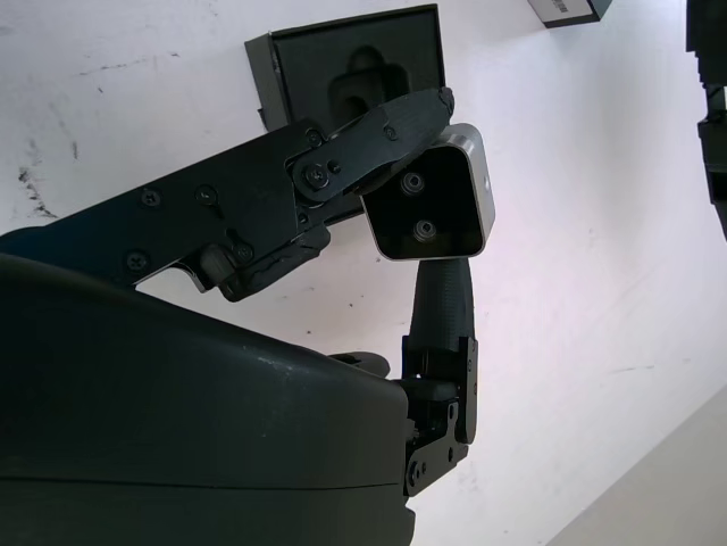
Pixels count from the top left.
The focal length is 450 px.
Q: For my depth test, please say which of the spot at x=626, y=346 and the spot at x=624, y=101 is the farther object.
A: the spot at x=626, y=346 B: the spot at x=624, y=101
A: A
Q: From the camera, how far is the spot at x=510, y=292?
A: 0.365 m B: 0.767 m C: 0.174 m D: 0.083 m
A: A
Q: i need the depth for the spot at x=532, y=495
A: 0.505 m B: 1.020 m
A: A
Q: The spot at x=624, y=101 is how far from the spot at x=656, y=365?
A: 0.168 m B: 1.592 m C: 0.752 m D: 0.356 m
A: D
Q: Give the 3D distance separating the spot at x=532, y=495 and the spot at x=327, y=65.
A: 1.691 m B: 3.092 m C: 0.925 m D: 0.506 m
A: D
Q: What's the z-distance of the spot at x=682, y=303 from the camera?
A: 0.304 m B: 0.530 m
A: B
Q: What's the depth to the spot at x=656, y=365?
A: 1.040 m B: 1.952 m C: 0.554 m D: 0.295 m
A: C
